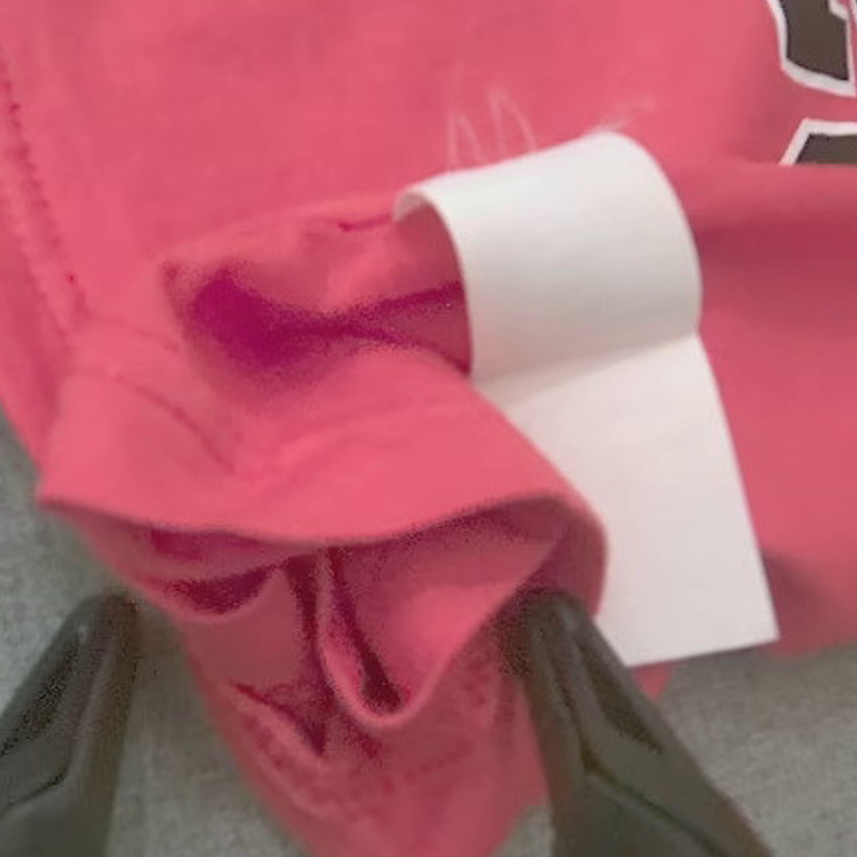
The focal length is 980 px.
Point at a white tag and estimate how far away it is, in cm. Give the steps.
Location: (567, 223)
Edge pixels: (515, 160), (741, 647)
Apparent size = sqrt((741 - 515)^2 + (647 - 160)^2) = 537 px
True size: about 5.7 cm
Distance from the camera = focal length * true size / apparent size = 980 * 5.7 / 537 = 10.4 cm
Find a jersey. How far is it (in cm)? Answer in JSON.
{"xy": [229, 3], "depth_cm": 12.7}
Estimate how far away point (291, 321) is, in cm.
10.3
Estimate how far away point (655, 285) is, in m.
0.10
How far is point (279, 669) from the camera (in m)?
0.10
